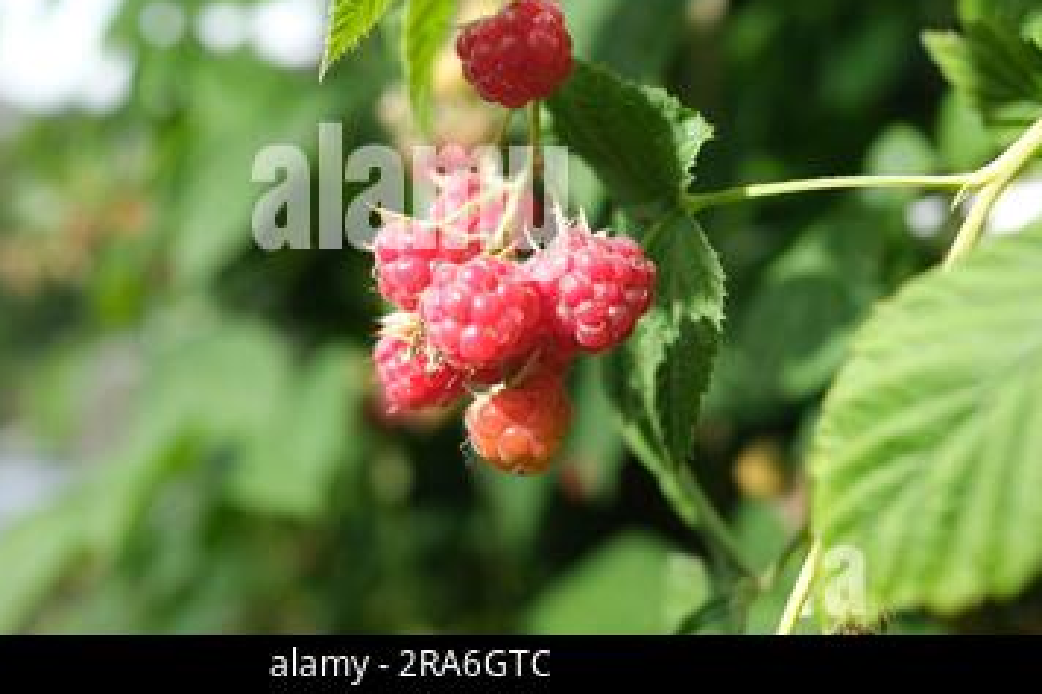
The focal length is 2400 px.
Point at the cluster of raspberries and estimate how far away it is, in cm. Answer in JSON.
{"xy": [499, 314], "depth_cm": 35.0}
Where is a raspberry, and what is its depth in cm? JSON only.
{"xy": [592, 288], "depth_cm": 35.3}
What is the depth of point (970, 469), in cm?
29.7
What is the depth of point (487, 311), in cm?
34.9
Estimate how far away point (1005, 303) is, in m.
0.29
